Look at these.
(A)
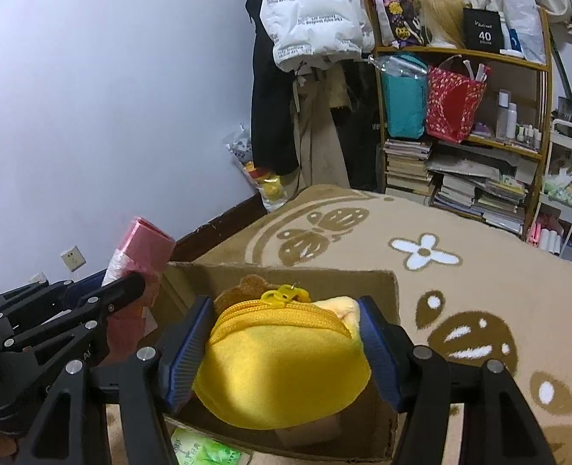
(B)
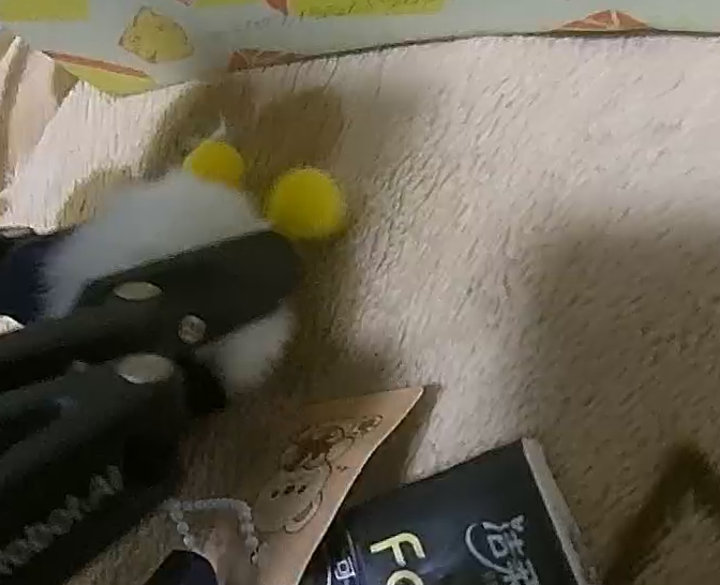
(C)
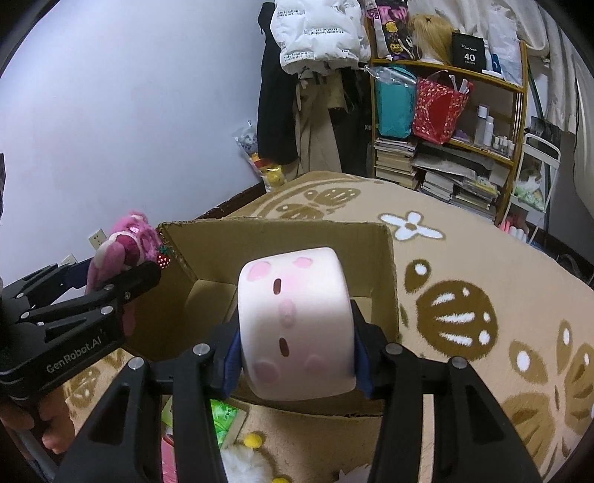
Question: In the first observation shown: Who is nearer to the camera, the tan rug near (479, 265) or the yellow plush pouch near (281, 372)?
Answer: Closer: the yellow plush pouch

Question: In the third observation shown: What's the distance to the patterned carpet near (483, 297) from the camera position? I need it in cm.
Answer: Approximately 21.8 centimeters.

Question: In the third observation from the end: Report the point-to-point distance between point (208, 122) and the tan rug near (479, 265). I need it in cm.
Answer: About 111.7 centimeters.

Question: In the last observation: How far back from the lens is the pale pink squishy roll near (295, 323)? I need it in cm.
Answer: It's roughly 8.6 centimeters from the lens.

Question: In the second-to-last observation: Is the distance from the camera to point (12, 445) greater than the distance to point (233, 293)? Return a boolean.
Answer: False

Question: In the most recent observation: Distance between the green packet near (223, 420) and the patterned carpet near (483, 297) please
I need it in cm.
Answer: Somewhere around 32.5 centimeters.

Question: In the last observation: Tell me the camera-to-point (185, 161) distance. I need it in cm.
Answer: Roughly 95.1 centimeters.

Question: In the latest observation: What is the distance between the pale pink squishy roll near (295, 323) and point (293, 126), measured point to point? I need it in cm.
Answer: About 103.9 centimeters, straight-line.

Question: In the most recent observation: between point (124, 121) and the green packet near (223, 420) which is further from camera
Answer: It would be point (124, 121).

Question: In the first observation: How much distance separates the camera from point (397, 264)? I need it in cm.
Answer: Approximately 34.7 centimeters.

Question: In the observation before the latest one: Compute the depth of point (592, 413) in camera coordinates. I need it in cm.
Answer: The camera is 11.9 centimeters from point (592, 413).

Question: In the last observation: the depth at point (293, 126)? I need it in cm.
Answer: 94.9 centimeters from the camera.

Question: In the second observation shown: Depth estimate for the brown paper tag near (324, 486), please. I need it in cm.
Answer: The camera is 11.9 centimeters from the brown paper tag near (324, 486).

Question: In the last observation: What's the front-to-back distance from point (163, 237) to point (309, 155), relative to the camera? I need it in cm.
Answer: Point (309, 155) is 83.2 centimeters farther back.

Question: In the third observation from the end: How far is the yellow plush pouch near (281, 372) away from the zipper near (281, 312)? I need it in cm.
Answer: approx 2.4 centimeters

